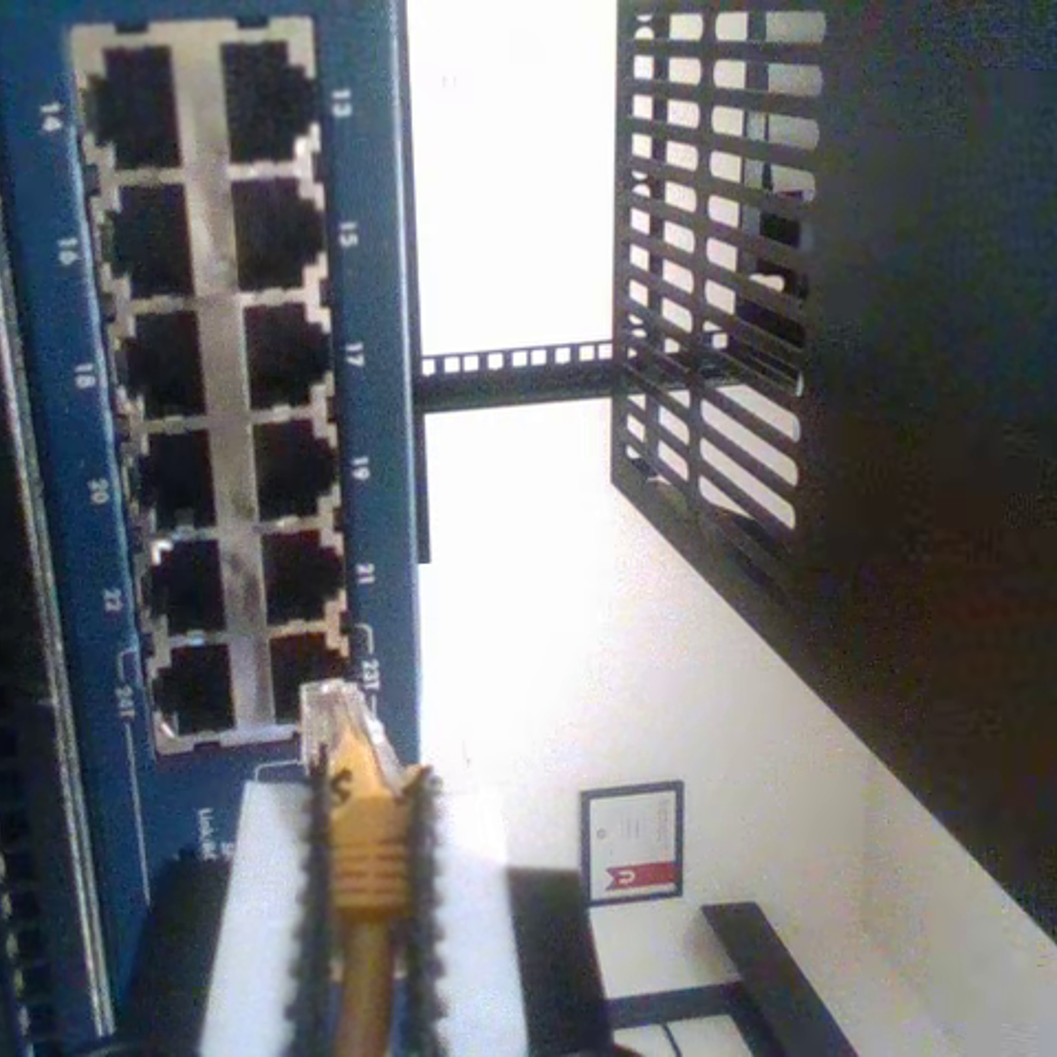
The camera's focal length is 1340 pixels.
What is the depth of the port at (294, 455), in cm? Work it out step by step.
Real span ~ 1.2 cm
Opposite edges: (292, 421), (299, 513)
Span in the image = sqrt((299 - 292)**2 + (513 - 421)**2) = 92 px
Distance = focal length * real span / span in the image = 1340 * 1.2 / 92 = 17.5 cm
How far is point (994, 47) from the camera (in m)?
0.301
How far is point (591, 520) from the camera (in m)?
4.186
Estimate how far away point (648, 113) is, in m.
0.565
